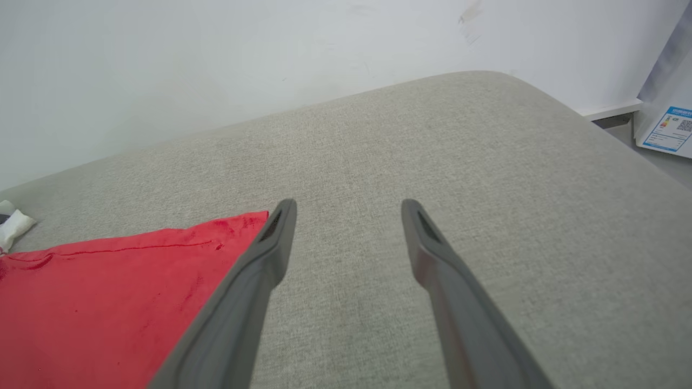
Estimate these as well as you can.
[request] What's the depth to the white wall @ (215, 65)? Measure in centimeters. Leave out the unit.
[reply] 48.5
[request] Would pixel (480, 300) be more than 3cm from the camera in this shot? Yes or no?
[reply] yes
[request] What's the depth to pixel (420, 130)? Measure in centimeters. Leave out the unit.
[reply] 26.6
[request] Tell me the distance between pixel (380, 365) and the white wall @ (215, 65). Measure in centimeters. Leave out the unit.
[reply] 54.3
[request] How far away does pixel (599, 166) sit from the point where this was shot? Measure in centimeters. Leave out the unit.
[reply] 20.6
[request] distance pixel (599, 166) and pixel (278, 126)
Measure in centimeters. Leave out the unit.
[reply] 32.5
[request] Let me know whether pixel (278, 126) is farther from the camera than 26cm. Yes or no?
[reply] yes
